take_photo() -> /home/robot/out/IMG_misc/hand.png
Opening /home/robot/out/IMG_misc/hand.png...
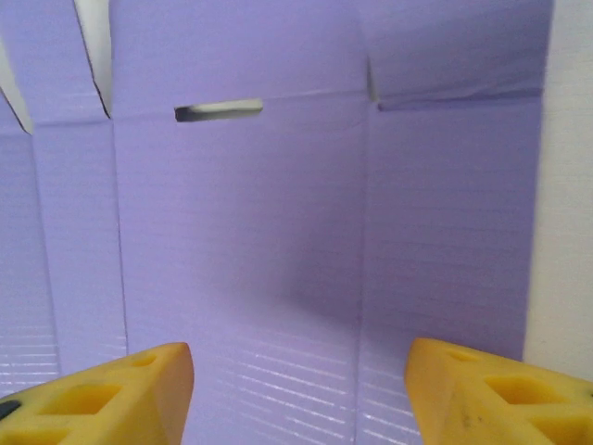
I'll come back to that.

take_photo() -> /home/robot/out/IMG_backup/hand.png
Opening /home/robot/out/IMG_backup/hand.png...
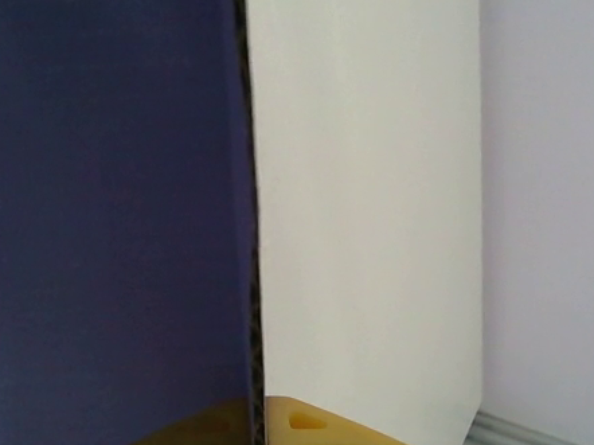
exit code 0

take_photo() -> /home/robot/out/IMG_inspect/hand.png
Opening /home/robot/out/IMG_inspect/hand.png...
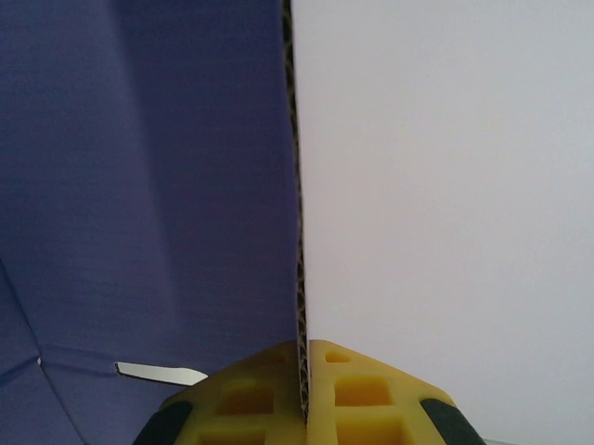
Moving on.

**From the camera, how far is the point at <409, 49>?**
32.6 centimeters.

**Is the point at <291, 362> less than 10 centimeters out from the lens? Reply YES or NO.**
YES.

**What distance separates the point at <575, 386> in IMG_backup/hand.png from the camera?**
53.5 centimeters.

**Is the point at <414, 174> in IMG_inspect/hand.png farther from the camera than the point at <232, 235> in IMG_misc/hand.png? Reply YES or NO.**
YES.

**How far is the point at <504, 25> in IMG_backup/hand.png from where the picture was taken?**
41.4 centimeters.

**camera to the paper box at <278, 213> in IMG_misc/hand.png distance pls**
10.0 centimeters.

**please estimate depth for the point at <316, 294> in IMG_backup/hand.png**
27.0 centimeters.

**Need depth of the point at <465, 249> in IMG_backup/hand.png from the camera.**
48.0 centimeters.

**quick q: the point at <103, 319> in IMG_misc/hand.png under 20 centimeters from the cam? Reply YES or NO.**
YES.

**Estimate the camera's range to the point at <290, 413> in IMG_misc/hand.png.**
10.4 centimeters.

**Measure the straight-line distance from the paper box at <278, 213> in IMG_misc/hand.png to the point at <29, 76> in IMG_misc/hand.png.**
11.1 centimeters.

